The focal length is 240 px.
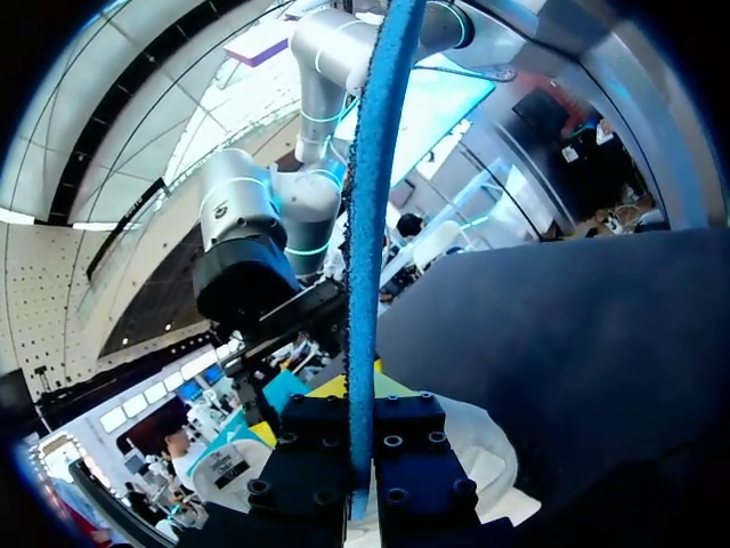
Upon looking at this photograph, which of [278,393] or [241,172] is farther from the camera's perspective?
[278,393]

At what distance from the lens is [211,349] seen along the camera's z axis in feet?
21.057

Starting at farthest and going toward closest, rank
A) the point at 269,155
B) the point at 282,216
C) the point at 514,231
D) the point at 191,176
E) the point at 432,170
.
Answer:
the point at 269,155, the point at 191,176, the point at 432,170, the point at 514,231, the point at 282,216

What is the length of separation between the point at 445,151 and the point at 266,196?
3835 millimetres

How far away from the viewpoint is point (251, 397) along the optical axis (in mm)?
171

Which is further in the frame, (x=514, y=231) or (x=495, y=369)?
(x=514, y=231)

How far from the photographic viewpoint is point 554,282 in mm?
249

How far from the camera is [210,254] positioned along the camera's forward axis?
0.456 feet

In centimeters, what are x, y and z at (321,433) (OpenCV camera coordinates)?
(-1.4, 5.2, 6.9)

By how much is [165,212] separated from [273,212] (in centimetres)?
654.8

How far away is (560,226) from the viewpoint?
4.595 feet

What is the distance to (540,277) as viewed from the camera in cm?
28.7

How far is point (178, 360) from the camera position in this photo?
5.465 metres

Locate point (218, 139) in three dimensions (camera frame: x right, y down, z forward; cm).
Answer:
(-345.5, -333.6, 429.2)

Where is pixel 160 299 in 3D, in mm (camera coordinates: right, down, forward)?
(-5996, 594, 5258)

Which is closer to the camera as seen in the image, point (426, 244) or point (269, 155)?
point (426, 244)

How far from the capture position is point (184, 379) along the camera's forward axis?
5095mm

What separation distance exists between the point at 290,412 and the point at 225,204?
22.3 centimetres

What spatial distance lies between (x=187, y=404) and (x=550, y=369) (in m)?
6.479

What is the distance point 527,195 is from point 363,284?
1973mm

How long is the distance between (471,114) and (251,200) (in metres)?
1.802

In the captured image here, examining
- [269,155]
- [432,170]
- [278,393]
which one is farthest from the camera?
[269,155]

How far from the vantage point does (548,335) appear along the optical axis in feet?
0.660
